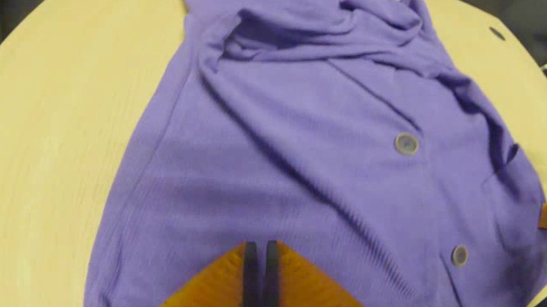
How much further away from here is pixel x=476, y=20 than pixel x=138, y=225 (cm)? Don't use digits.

Thirty-one centimetres

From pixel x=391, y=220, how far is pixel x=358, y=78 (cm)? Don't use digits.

Seventeen centimetres

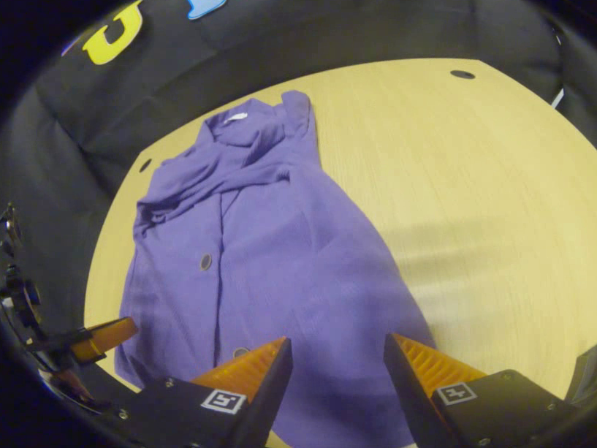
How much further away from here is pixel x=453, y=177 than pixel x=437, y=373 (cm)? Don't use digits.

Thirteen centimetres

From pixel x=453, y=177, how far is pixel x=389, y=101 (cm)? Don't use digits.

Twenty centimetres

